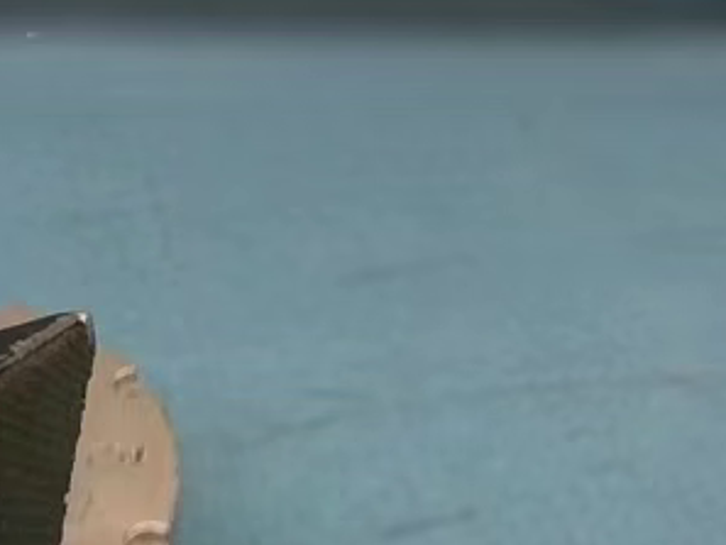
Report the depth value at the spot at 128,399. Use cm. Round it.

17 centimeters

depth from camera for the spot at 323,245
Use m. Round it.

0.29 meters

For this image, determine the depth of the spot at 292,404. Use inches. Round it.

9 inches

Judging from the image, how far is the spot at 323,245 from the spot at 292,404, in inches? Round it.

3 inches

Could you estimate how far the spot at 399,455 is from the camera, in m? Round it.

0.22 meters

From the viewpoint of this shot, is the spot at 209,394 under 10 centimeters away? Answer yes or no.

No

